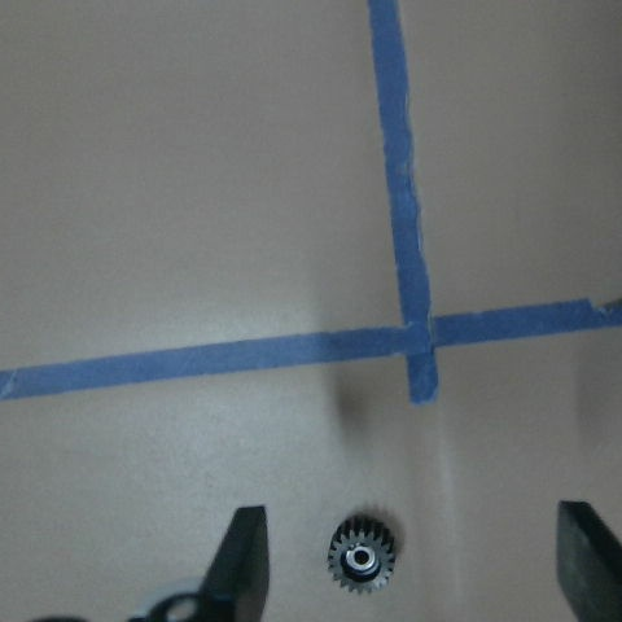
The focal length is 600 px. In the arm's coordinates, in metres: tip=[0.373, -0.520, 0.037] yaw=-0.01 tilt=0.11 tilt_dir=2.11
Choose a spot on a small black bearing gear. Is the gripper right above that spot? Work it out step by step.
Small black bearing gear: at (360, 550)
Where the gripper would land: (408, 482)
Error right in the picture ≈ -0.016 m
Error up in the picture ≈ -0.021 m
Picture right, in the arm's axes = (cos(yaw), sin(yaw)) = (cos(-0.01), sin(-0.01)) = (1.000, -0.010)
Picture up, in the arm's axes = (-sin(yaw), cos(yaw)) = (0.010, 1.000)
Move = error right × picture right + error up × picture up = -0.016 × (1.000, -0.010) + (-0.021) × (0.010, 1.000) = (-0.016, -0.021) m
Goal = tip + move = (0.373, -0.520) + (-0.016, -0.021) = (0.357, -0.541) m
Distance to move = √((-0.016)² + (-0.021)²) = 0.026 m
Lined up (within 0.02 m)? 0.026 ≥ 0.02, so no
